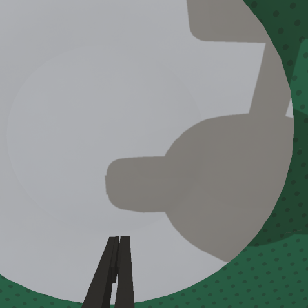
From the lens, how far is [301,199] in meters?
0.23

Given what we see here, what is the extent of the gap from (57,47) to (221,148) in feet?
0.43

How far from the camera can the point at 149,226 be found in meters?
0.22

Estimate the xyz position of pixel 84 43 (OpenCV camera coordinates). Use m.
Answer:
(-0.045, -0.071, 0.172)

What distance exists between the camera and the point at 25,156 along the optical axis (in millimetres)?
197

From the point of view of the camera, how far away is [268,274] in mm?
253

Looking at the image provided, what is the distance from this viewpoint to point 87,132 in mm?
194

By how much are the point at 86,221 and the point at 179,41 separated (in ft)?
0.49

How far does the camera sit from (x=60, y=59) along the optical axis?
0.575 feet

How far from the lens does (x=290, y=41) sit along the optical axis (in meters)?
0.18

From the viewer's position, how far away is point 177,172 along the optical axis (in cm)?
20.8

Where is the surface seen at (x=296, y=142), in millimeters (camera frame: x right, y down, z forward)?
(107, -9, 209)

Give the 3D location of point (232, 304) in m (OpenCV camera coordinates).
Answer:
(0.073, 0.141, 0.263)

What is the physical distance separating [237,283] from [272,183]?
0.12m

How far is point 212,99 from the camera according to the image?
7.35 inches
